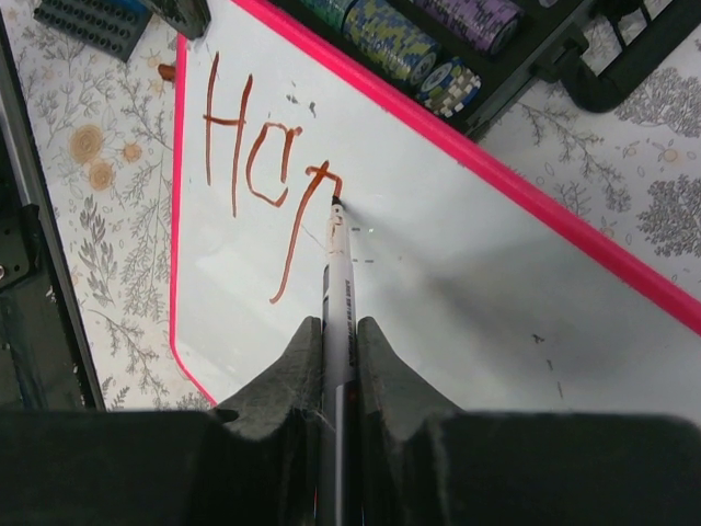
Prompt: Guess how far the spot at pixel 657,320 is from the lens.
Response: approx. 0.126 meters

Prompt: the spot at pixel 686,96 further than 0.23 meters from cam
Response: yes

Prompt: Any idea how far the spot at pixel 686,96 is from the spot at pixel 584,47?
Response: approx. 0.093 meters

